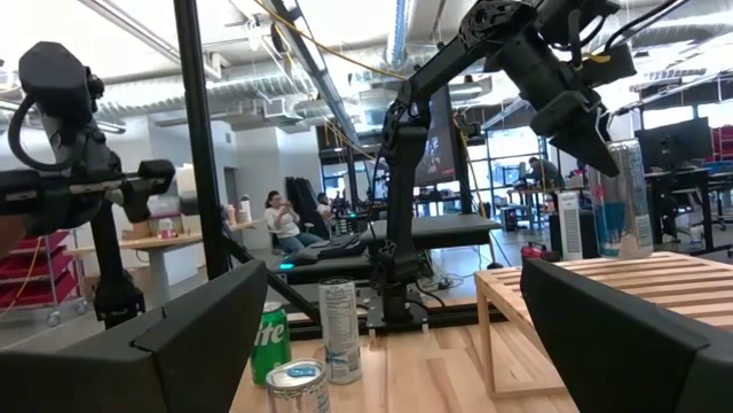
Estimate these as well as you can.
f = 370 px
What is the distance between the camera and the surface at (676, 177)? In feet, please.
12.0 feet
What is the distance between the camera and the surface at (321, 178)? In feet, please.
16.7 feet
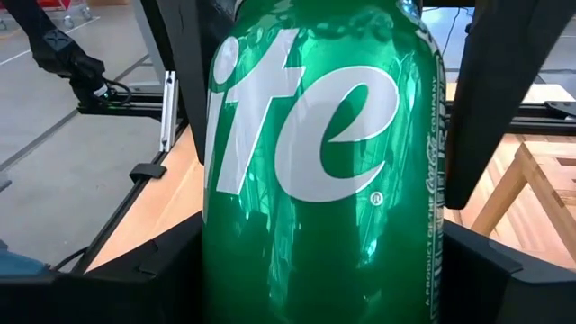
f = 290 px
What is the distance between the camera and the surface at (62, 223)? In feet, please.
4.7 feet
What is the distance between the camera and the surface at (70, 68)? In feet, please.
1.9 feet
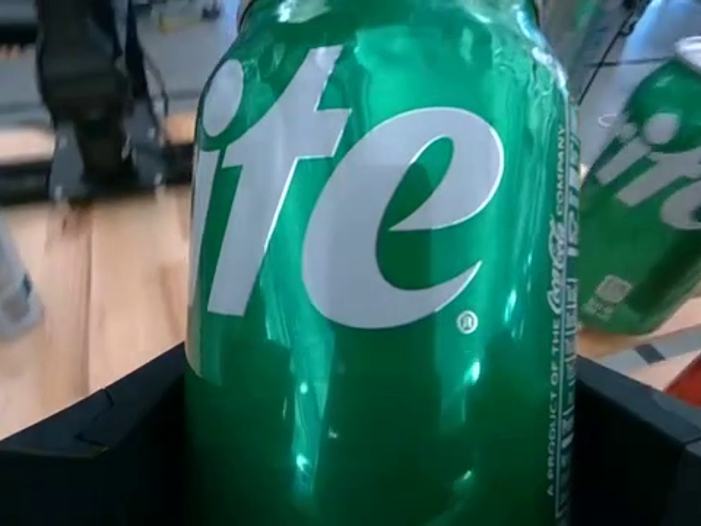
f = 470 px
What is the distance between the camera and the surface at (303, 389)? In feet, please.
0.2 feet
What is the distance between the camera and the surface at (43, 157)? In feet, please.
1.8 feet
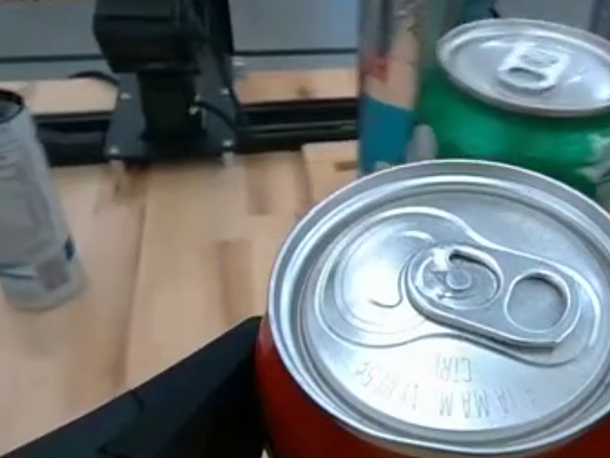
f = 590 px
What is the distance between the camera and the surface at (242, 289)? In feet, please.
1.6 feet
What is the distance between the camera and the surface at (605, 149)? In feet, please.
0.5 feet
